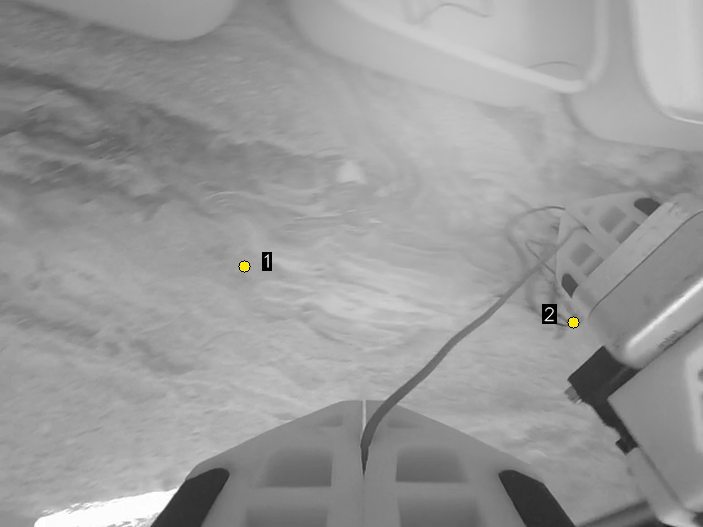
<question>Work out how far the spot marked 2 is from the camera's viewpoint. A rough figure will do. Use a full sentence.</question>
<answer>Looking through the camera, the spot marked 2 is about 388 mm away.</answer>
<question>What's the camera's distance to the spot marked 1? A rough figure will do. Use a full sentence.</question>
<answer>The estimated depth of the spot marked 1 from the camera is 264 mm.</answer>
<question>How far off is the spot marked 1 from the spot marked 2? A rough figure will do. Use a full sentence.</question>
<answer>As the crow flies, the spot marked 2 to the spot marked 1 is 297 mm.</answer>
